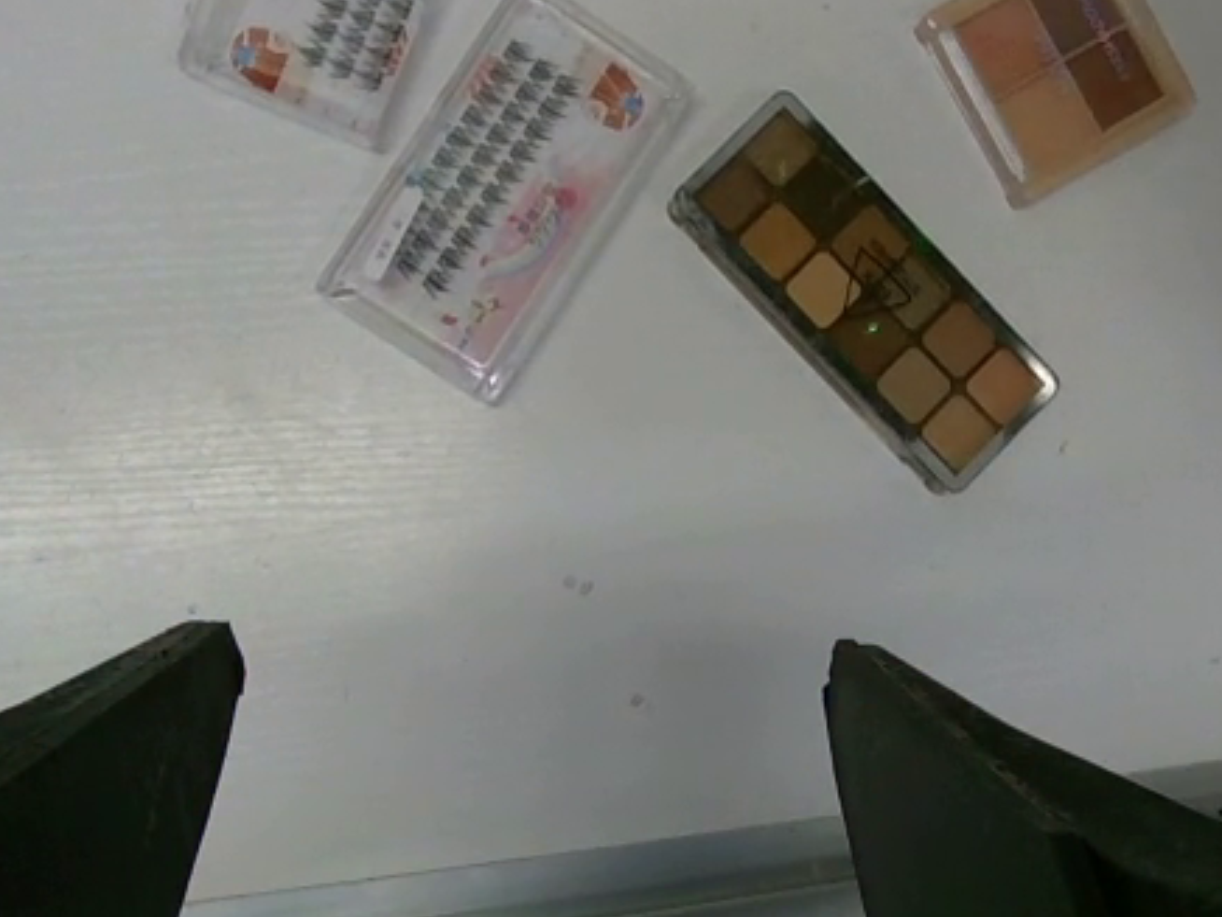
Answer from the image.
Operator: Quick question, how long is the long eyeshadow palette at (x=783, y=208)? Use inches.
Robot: 5.1 in
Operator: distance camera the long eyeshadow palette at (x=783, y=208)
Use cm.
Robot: 34.5 cm
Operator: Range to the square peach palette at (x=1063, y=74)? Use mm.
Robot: 354 mm
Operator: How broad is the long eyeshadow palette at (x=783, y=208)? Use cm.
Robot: 5.6 cm
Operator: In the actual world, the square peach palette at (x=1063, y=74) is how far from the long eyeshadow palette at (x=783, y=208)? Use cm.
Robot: 10.5 cm
